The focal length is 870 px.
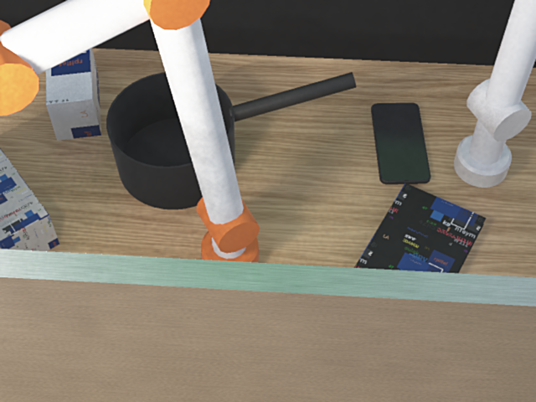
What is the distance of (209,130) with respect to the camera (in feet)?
2.88

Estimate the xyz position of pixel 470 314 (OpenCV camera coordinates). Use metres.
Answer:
(0.124, 0.069, 0.529)

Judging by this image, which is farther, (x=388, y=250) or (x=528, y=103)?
(x=528, y=103)

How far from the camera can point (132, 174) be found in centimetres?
113.8

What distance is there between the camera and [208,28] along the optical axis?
175.7 cm

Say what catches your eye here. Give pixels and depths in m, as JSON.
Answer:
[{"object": "box", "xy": [74, 97], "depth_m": 1.194}, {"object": "pot", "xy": [163, 140], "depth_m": 1.246}]

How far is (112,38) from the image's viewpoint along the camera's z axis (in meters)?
1.80

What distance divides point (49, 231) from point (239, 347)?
0.59 m

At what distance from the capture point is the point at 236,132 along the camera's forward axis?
1.26 m

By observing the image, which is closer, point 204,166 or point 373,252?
point 204,166

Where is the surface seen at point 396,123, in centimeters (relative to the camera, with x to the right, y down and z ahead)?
(18.7, -11.2, 125.8)

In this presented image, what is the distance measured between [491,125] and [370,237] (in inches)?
8.38

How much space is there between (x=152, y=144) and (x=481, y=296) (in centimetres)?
79.0

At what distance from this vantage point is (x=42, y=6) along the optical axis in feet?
5.70

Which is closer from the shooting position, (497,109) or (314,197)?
(497,109)

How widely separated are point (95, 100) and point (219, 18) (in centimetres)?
57.6

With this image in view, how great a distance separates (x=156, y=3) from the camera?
0.71 m

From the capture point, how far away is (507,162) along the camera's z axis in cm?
118.2
